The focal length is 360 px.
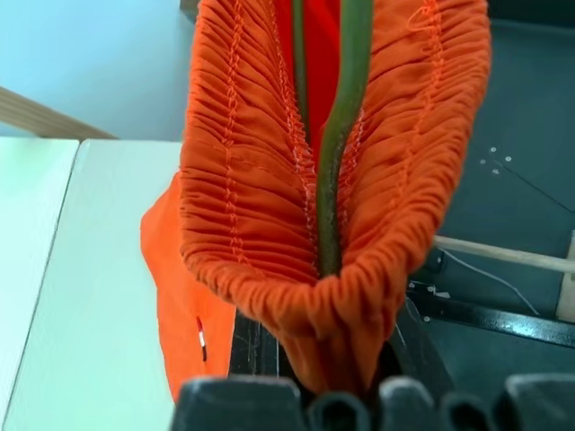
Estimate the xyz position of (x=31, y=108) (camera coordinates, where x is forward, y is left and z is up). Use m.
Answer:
(0.529, 0.375, 0.157)

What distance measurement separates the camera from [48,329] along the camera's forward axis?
458 mm

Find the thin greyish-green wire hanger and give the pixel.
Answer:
(337,162)

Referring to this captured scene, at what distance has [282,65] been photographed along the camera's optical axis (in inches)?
4.34

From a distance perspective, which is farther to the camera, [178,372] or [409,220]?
[178,372]

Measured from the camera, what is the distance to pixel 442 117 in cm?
7.3

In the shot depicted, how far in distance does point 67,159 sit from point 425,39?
58.1 cm

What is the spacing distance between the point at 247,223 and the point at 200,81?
39mm

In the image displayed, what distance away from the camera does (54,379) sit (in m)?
0.429

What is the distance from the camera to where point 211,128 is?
88 mm

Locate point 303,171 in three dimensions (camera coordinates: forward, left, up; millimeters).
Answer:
(98, -6, 11)

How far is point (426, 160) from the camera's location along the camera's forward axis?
0.236 feet

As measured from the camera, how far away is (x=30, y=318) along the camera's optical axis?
18.92 inches

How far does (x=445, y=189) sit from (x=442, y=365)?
3.3 centimetres

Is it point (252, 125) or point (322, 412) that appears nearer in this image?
point (322, 412)

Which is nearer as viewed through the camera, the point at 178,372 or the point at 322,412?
the point at 322,412

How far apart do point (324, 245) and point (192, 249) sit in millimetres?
30

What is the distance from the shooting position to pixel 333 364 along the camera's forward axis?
64 millimetres
